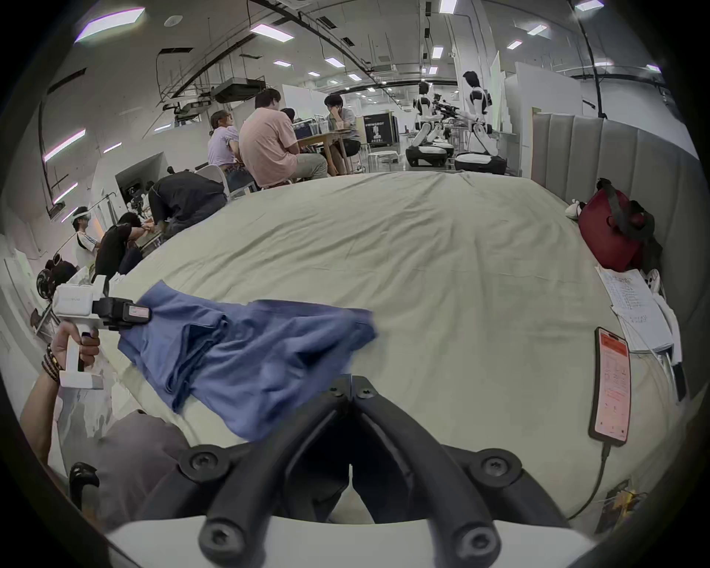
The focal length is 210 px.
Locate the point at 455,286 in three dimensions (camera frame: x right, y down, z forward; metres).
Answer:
(0.146, 0.003, 0.283)

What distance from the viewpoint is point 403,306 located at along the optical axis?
0.272 metres

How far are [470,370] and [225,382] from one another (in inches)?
10.17

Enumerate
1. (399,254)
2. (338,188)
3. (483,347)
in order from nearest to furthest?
1. (483,347)
2. (399,254)
3. (338,188)

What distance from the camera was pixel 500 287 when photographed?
0.265 m

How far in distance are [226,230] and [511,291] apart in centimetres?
83.0

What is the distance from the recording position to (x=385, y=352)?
0.225m

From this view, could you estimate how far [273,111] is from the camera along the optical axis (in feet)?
3.762

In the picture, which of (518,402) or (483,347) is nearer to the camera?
(518,402)

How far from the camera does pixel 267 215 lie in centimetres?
68.0

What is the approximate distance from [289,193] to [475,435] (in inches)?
40.05

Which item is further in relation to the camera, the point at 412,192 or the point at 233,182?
the point at 233,182

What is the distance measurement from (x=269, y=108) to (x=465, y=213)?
1.679m

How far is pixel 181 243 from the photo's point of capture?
735mm

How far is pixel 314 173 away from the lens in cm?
171.8

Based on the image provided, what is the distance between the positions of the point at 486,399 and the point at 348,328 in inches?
6.52

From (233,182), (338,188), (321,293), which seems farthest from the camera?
(233,182)

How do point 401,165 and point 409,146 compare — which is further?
point 401,165

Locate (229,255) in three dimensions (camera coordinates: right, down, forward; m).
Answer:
(-0.322, -0.073, 0.475)

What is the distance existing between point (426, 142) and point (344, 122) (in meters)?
1.828

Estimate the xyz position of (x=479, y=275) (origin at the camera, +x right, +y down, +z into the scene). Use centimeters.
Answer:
(19.2, -1.3, 29.0)

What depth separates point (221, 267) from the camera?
0.435 m

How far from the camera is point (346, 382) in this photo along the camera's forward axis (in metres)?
0.098
